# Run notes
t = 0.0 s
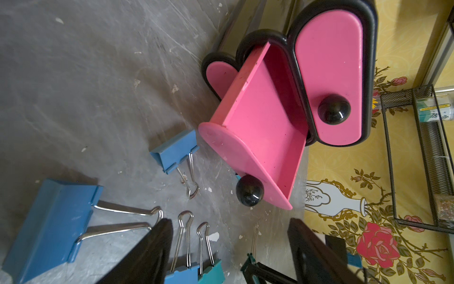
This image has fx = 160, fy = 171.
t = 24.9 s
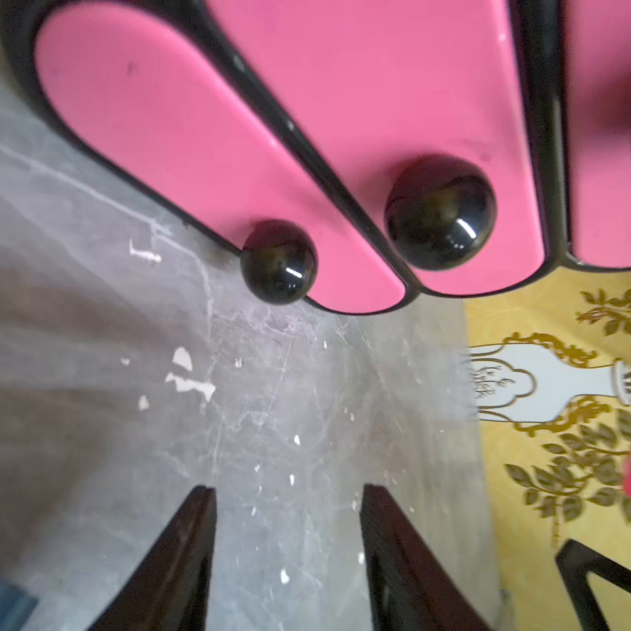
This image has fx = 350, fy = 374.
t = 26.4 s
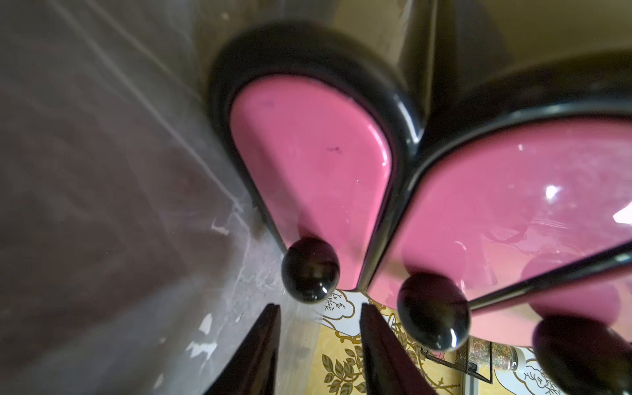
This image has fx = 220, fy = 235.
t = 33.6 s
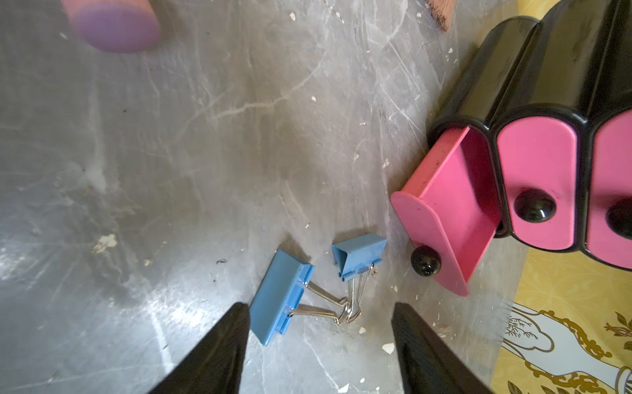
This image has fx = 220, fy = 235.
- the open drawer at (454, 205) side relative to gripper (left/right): right
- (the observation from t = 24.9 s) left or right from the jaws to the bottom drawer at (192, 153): left
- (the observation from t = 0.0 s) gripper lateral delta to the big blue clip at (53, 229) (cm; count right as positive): -10.9
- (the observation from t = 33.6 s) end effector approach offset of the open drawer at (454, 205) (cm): 19.5
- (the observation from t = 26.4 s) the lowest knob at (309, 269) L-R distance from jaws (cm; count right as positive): -0.4
